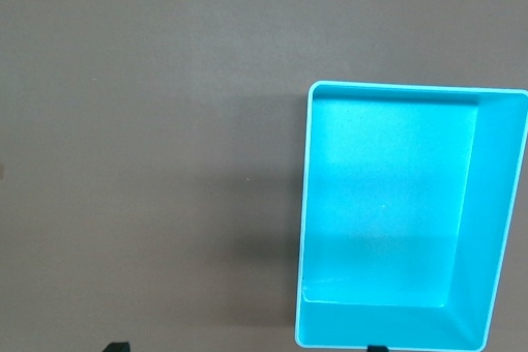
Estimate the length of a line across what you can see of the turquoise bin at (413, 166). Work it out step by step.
Actual span ≈ 25.4 cm
Opposite edges: (303, 212), (508, 223)
Span in pixels = √((508 - 303)² + (223 - 212)²) = 205 px
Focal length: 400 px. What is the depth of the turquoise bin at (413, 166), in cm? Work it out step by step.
Distance = focal length · actual span / span in pixels = 400 · 25.4 / 205 = 49.6 cm
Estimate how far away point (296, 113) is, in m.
0.525
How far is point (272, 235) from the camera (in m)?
0.568
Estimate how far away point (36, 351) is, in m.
0.620
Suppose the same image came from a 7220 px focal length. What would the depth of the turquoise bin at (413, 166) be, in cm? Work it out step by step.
Distance = focal length · actual span / span in pixels = 7220 · 25.4 / 205 = 894.6 cm
